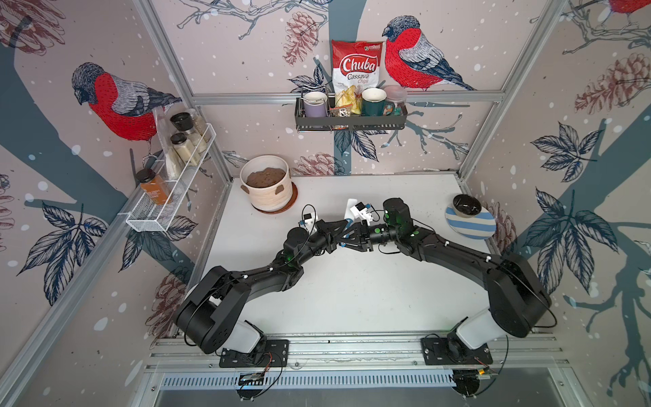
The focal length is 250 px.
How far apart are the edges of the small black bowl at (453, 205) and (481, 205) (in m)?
0.113
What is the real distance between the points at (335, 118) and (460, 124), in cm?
60.4
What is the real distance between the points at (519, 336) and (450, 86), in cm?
85.7
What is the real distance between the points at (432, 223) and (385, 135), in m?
0.447
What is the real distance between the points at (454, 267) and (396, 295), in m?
0.377
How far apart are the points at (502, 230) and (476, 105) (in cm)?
52.4
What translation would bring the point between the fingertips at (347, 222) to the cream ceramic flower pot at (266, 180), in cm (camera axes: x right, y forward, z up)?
-33.4, 26.1, 15.4
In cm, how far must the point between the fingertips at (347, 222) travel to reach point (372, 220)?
9.0
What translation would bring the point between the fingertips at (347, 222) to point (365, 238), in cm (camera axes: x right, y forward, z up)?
4.5, -12.3, -3.1
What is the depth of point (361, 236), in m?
0.706
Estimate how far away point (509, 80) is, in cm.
90.8
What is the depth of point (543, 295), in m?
0.463
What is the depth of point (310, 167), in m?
1.251
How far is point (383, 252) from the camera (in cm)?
71.8
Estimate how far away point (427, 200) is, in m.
1.128
